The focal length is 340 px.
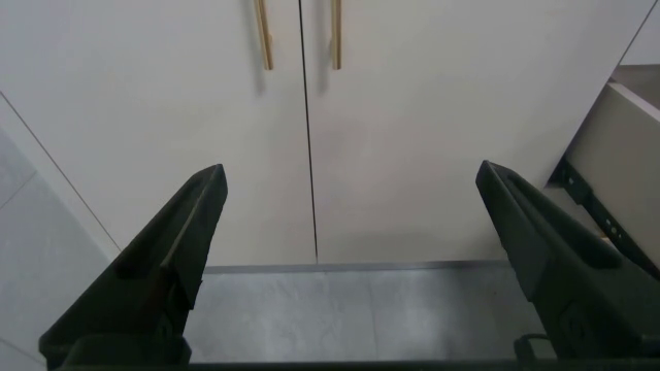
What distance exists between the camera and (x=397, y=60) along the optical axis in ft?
1.27

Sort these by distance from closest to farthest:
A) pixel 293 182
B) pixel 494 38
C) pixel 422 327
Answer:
pixel 494 38
pixel 293 182
pixel 422 327

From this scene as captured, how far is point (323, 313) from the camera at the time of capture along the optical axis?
0.72 meters

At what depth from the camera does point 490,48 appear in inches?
15.04

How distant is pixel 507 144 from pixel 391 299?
0.42 m

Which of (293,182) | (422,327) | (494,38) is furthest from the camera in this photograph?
(422,327)

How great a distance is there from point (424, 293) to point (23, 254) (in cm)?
72.1

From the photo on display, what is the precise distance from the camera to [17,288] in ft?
1.53

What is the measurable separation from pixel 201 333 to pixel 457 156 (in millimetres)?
606

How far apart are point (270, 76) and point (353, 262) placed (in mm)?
408

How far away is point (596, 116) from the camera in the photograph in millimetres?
482

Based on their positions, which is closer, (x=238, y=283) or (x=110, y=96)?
(x=110, y=96)

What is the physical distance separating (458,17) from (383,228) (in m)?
0.35

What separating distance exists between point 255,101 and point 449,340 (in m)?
0.60

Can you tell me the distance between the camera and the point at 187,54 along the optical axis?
377mm

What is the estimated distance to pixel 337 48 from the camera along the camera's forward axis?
37.1 centimetres

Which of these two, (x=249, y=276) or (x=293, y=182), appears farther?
(x=249, y=276)

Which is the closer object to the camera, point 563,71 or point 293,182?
point 563,71

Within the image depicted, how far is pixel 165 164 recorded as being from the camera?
19.12 inches

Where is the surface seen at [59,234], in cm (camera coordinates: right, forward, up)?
(-43.1, 53.2, -7.5)

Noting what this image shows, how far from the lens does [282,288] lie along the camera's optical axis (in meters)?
0.76

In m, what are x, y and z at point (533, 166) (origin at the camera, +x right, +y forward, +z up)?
(0.312, 0.510, 0.032)

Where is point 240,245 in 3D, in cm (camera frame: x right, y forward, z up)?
(-16.2, 61.9, -10.7)
